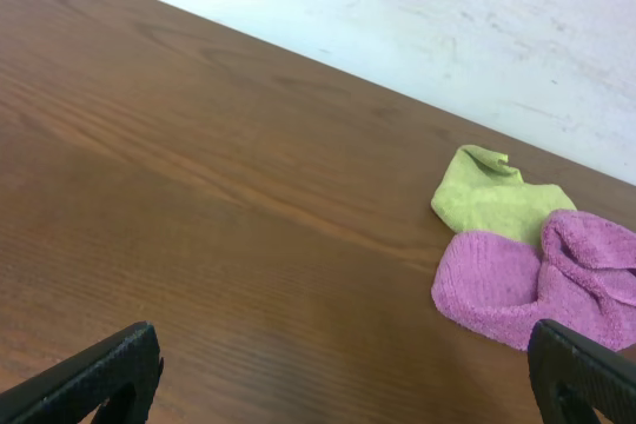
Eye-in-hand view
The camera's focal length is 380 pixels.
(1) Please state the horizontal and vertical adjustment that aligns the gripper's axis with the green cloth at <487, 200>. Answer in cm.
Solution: Aligning the claw with the green cloth at <487, 200> in gripper coordinates takes 14.8 cm to the right and 7.9 cm down.
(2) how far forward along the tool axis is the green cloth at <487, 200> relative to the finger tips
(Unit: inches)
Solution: Counting only the direction the gripper points, the green cloth at <487, 200> is ahead of the jaw tips by 11.1 in.
